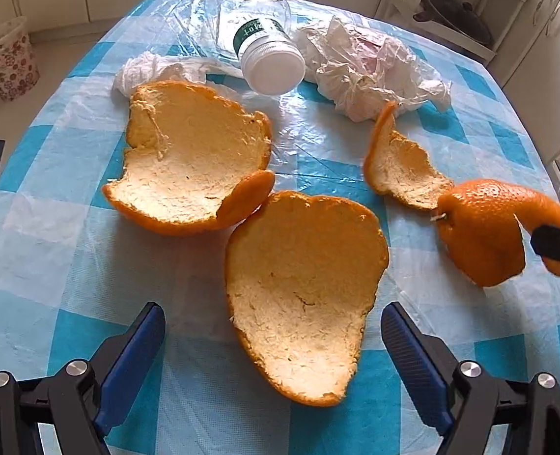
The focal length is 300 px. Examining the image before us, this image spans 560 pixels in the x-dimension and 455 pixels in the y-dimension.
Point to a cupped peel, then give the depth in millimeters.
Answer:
(304, 292), 118 millimeters

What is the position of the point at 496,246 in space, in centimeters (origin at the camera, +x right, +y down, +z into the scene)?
(12.2, 1.1, 13.8)

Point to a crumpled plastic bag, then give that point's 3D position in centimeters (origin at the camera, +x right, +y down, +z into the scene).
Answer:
(366, 67), at (6.4, -11.8, 19.6)

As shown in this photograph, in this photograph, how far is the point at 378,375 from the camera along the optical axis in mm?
127

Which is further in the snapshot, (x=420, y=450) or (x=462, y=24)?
(x=462, y=24)

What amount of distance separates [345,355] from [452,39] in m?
0.986

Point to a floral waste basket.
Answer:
(8, 57)

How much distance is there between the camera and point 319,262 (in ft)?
0.402

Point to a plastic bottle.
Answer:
[255, 33]

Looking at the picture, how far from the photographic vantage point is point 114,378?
6.8 centimetres

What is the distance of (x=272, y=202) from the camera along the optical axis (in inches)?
4.78

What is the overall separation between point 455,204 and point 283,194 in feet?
0.338

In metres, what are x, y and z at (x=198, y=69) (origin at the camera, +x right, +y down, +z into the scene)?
(-0.055, -0.108, 0.181)

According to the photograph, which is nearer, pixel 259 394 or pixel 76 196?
pixel 259 394

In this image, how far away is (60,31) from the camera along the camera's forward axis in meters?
0.810

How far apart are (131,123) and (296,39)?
160 mm

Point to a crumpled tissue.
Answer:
(153, 71)

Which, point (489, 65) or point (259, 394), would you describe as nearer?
point (259, 394)

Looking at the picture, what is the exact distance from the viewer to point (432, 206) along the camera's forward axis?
175mm

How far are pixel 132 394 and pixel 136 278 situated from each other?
6.1 centimetres

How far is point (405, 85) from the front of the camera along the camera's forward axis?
22.0cm

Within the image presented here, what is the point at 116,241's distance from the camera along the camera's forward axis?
132 mm

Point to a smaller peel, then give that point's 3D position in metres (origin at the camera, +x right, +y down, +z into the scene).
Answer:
(400, 167), at (0.079, -0.039, 0.184)
